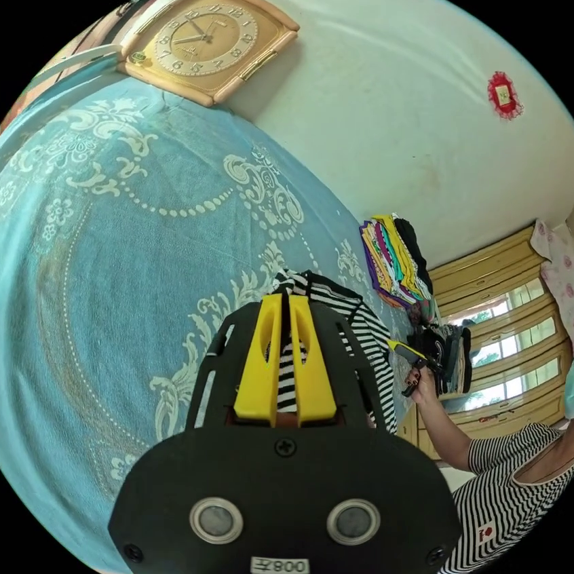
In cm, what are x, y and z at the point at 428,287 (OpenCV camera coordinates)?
(67.4, -1.1, 76.6)

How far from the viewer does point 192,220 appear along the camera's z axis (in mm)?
255

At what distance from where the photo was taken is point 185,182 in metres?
0.27

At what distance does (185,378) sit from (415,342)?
125.6cm

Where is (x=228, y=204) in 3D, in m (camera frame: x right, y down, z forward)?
(-0.105, -0.151, 0.323)

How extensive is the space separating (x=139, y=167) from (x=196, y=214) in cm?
12.6

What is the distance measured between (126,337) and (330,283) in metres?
0.41

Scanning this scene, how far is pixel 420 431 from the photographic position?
1.20m

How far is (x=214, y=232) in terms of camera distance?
0.28 m

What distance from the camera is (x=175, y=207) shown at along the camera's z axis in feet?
0.78

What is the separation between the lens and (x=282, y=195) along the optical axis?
18.92 inches

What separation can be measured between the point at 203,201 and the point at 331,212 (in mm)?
543

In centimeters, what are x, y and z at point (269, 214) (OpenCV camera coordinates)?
(-3.8, -15.9, 40.5)

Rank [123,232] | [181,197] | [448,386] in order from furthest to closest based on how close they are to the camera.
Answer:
1. [448,386]
2. [181,197]
3. [123,232]

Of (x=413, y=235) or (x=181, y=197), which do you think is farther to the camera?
(x=413, y=235)

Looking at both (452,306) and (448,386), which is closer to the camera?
(448,386)

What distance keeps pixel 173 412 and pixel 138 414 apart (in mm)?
39

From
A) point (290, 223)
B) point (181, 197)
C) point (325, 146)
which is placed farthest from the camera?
point (325, 146)

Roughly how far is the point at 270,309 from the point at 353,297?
462 millimetres

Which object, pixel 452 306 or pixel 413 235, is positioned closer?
pixel 413 235

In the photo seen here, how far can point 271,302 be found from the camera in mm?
113

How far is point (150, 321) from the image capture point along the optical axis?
17.1cm

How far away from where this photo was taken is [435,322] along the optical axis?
1.22 m
